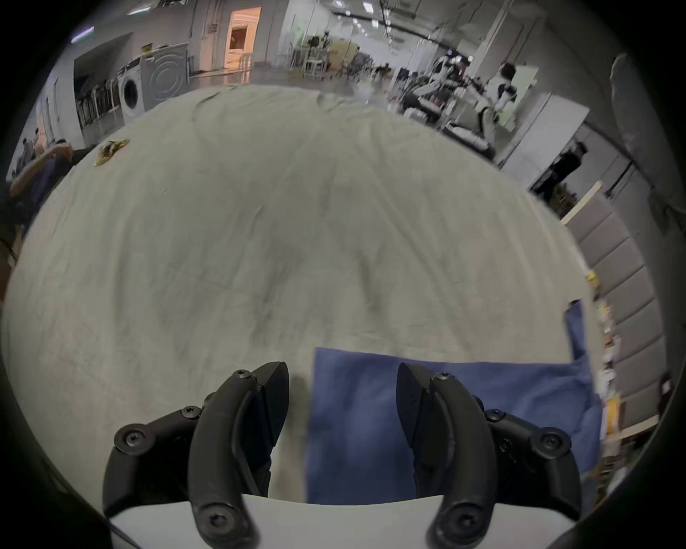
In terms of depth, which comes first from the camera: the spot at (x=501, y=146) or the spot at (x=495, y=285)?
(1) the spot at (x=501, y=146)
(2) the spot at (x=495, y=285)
2
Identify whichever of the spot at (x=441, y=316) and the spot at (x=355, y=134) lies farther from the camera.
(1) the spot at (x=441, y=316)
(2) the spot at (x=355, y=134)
2
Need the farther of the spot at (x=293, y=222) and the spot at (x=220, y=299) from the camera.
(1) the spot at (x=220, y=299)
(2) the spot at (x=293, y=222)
2
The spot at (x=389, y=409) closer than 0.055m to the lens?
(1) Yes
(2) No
2
